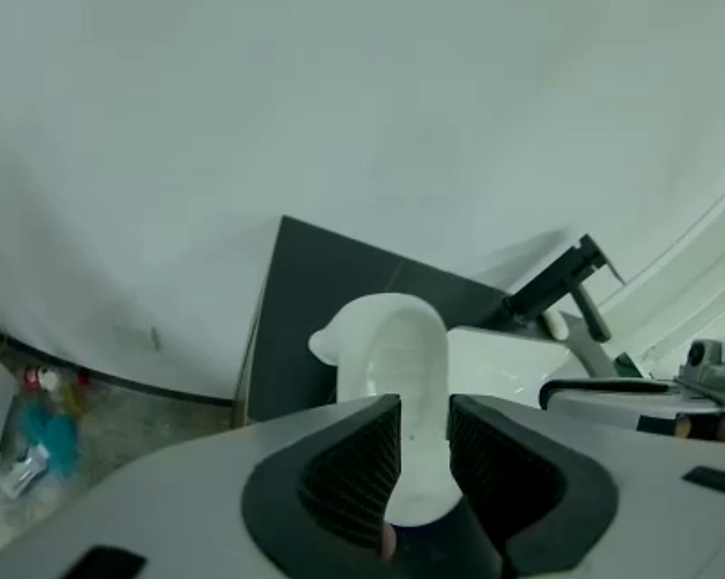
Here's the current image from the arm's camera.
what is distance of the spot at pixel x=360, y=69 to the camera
The spot at pixel x=360, y=69 sits about 7.1 in away.
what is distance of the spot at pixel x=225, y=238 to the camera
The spot at pixel x=225, y=238 sits about 12.2 in away.
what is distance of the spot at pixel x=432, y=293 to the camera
The spot at pixel x=432, y=293 sits about 13.4 in away.
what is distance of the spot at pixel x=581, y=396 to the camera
The spot at pixel x=581, y=396 sits about 4.8 in away.
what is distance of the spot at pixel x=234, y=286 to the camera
The spot at pixel x=234, y=286 sits about 14.9 in away.
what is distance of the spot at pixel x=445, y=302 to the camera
The spot at pixel x=445, y=302 sits about 13.5 in away.
